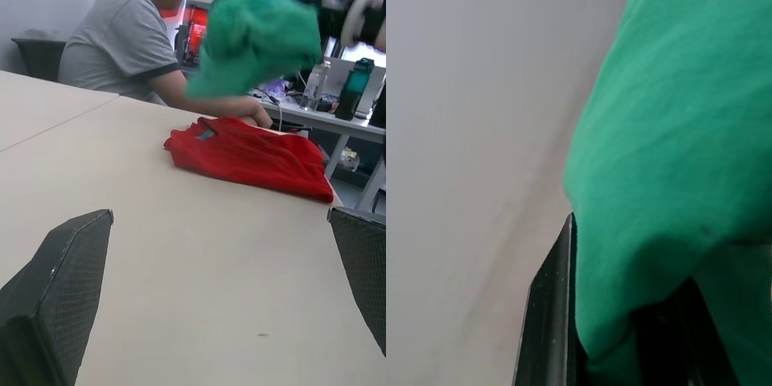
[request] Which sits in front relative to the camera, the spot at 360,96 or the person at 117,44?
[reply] person at 117,44
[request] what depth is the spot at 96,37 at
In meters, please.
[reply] 0.871
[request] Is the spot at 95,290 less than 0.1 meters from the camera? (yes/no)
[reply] Yes.
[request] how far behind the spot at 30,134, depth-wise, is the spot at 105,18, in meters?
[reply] 0.472
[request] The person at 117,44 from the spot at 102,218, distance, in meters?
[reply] 0.899
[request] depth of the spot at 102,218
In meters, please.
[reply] 0.092
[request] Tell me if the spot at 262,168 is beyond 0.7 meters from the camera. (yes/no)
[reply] No.
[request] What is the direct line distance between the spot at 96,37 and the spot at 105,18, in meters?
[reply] 0.056
